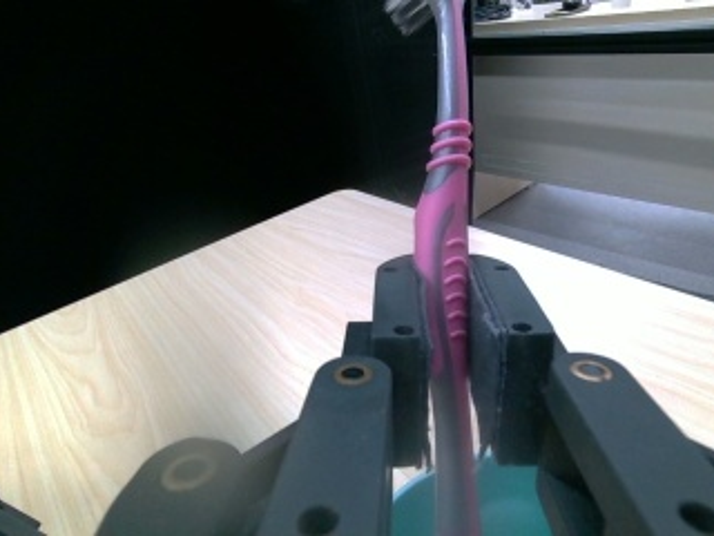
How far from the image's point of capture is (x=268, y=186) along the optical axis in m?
0.889

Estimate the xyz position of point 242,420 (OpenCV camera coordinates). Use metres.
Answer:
(-0.073, 0.099, 0.320)

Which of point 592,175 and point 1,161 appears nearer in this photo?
point 1,161

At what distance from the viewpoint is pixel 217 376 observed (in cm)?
36.6

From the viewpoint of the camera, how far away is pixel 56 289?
2.392ft

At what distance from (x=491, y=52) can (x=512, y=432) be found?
1276 mm

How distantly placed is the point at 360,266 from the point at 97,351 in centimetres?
23.9

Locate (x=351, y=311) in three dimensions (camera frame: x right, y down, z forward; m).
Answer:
(-0.003, 0.036, 0.408)

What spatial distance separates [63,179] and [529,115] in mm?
1424

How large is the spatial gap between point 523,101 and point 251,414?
5.237 feet

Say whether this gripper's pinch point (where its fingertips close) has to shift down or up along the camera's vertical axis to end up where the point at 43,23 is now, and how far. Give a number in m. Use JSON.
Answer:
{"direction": "up", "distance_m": 0.310}

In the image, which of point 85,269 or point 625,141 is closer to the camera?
point 85,269

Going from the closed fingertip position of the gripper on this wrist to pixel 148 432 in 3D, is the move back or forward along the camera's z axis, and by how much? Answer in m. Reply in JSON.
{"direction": "forward", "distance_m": 0.219}

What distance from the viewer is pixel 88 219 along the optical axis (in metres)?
0.727

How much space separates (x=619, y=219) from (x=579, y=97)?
59.6 centimetres

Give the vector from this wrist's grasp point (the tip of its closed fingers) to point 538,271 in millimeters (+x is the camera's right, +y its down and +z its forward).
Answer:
(138, -4, 293)

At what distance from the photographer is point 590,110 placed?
1.444m

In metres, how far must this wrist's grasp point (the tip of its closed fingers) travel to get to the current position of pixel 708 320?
0.300

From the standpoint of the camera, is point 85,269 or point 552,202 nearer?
point 85,269

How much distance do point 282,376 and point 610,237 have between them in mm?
1700

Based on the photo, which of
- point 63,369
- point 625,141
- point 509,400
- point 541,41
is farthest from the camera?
point 625,141

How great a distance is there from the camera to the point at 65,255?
72.4 cm

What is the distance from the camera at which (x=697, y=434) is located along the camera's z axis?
240mm

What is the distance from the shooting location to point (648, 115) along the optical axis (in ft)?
4.305

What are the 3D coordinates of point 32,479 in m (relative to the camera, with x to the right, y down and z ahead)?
(-0.198, 0.130, 0.314)

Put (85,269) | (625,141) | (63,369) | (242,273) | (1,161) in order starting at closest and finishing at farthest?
(63,369) → (242,273) → (1,161) → (85,269) → (625,141)

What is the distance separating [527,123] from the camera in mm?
1649
